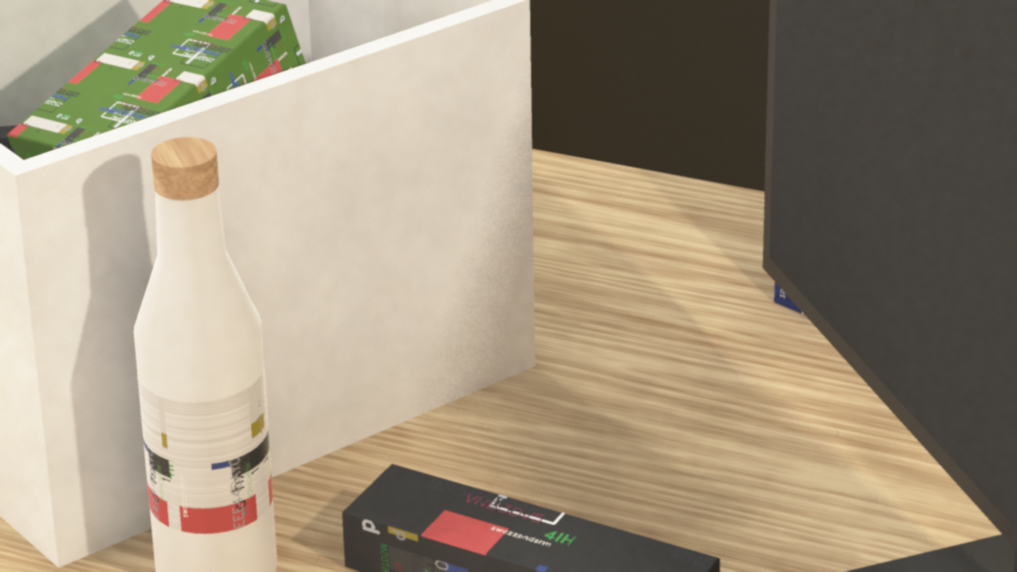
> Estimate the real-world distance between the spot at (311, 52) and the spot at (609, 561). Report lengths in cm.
42 centimeters
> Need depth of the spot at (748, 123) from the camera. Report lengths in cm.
217 centimeters
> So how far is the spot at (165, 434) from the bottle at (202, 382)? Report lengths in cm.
4 centimeters
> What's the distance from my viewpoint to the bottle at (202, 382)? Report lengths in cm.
144 centimeters
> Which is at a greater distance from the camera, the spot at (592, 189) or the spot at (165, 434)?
the spot at (592, 189)
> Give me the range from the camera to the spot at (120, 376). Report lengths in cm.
151 centimeters
